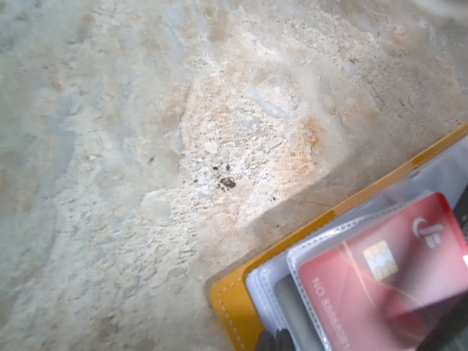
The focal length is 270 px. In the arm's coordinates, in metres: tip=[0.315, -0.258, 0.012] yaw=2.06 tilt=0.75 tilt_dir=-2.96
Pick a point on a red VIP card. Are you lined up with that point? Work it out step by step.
Red VIP card: at (382, 286)
Going straight down, the gripper lands at: (264, 340)
Error right in the image ≈ 0.031 m
Error up in the image ≈ 0.018 m
Image right, in the arm's axes = (cos(yaw), sin(yaw)) = (cos(2.06), sin(2.06)) = (-0.470, 0.883)
Image up, in the arm's axes = (-sin(yaw), cos(yaw)) = (-0.883, -0.470)
Move = error right × image right + error up × image up = 0.031 × (-0.470, 0.883) + 0.018 × (-0.883, -0.470) = (-0.030, 0.019) m
Target = tip + move = (0.315, -0.258) + (-0.030, 0.019) = (0.285, -0.239) m
Distance to move = √((-0.030)² + 0.019²) = 0.036 m
Lined up (within 0.02 m)? 0.036 ≥ 0.02, so no
